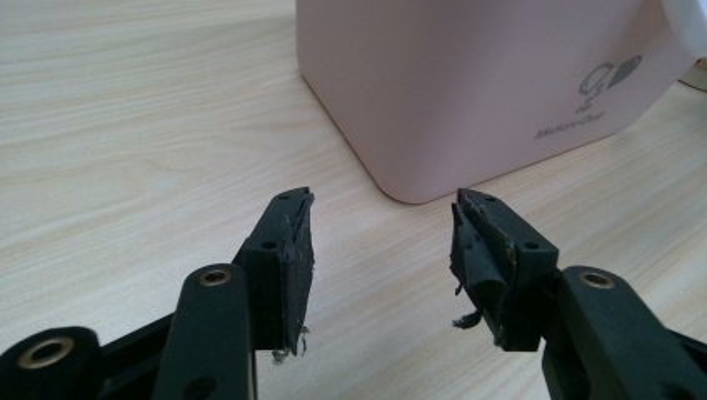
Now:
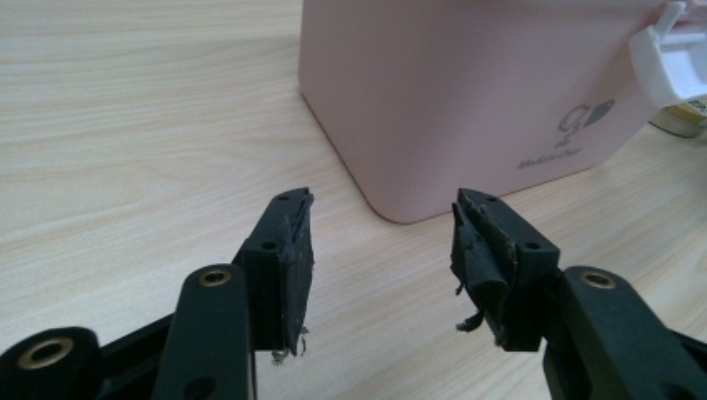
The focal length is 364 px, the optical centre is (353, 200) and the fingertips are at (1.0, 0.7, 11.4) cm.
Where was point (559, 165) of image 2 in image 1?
[581, 132]
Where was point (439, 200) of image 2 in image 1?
[448, 181]
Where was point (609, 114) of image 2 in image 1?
[636, 71]
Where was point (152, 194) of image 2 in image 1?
[152, 188]
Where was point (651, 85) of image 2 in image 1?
[687, 34]
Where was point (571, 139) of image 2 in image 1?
[593, 102]
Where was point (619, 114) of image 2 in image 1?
[647, 70]
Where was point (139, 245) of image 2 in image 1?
[141, 242]
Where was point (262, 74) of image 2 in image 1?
[260, 57]
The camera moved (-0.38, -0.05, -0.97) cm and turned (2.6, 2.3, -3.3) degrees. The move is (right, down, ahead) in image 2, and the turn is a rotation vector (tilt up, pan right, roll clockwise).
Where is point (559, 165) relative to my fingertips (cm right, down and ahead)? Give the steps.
Match in image 1: (581, 132)
Lens distortion: small
Without the rotation = (581, 132) rotated by (-2.6, -2.3, 3.3) degrees = (563, 163)
Disparity in x = 563 − 559 = 4 px, too small to triangulate
Estimated depth ≈ 23.5 cm
Right of the camera = (x − centre x) × depth ÷ focal length = (559 − 353) × 23.5 ÷ 364 = 13.3 cm
Down from the camera = (y − centre y) × depth ÷ focal length = (165 − 200) × 23.5 ÷ 364 = -2.3 cm
From the fingertips = (right, down, depth) − fingertips = (13.3, -2.3, 23.5) − (1.0, 0.7, 11.4) = (12.3, -3.0, 12.1) cm
Between the fingers? no
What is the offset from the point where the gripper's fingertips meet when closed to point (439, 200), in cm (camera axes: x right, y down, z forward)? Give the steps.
Match in image 1: (448, 181)
Lens distortion: small
Without the rotation = (448, 181) rotated by (-2.6, -2.3, 3.3) degrees = (433, 203)
Disparity in x = 433 − 439 = -6 px, too small to triangulate
Estimated depth ≈ 19.5 cm
Right of the camera = (x − centre x) × depth ÷ focal length = (439 − 353) × 19.5 ÷ 364 = 4.6 cm
Down from the camera = (y − centre y) × depth ÷ focal length = (200 − 200) × 19.5 ÷ 364 = 0.0 cm
From the fingertips = (right, down, depth) − fingertips = (4.6, 0.0, 19.5) − (1.0, 0.7, 11.4) = (3.6, -0.7, 8.1) cm
Between the fingers? no
